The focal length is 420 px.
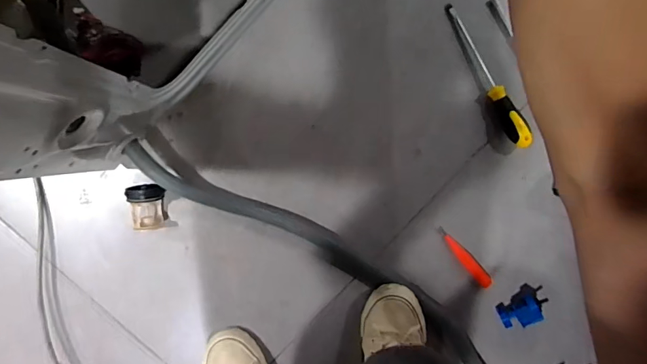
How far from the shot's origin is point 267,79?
0.63 metres

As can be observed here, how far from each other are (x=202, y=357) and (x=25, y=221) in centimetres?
33.5

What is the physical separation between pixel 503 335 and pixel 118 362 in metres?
0.62

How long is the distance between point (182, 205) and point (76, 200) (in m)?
0.16

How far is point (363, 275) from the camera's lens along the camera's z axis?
65.9 centimetres

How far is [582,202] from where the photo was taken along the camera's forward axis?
0.21 m

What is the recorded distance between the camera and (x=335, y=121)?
2.146 ft

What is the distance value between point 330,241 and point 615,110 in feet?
1.63

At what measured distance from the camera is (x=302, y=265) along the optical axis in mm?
649

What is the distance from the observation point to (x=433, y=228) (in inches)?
26.12

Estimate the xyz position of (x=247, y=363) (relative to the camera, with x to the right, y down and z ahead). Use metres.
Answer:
(-0.114, 0.274, 0.629)

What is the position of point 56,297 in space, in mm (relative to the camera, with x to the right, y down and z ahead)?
(-412, 178, 643)

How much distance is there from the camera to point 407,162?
66.1 cm

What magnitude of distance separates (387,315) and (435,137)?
0.936ft

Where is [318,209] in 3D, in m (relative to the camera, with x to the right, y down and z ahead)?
(-0.008, 0.043, 0.657)

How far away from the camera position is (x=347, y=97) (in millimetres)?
648

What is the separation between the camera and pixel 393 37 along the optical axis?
0.63m

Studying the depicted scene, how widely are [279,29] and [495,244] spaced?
47.6 centimetres
